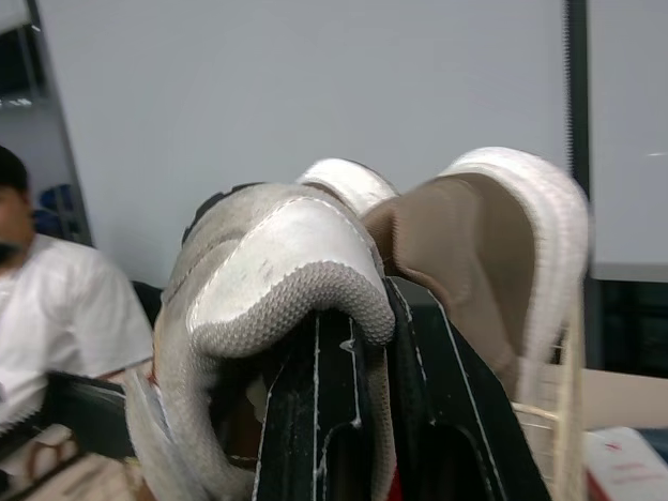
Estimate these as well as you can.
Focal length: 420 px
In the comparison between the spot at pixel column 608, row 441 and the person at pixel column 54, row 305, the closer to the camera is the spot at pixel column 608, row 441.
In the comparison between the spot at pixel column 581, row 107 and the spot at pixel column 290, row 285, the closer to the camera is the spot at pixel column 290, row 285.
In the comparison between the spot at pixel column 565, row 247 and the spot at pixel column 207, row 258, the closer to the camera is the spot at pixel column 207, row 258.
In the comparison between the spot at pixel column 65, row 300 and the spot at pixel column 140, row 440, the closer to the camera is the spot at pixel column 140, row 440.
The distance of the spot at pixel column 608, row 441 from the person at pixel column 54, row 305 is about 38 inches.
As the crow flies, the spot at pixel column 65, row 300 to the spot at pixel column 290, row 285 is 38 inches.
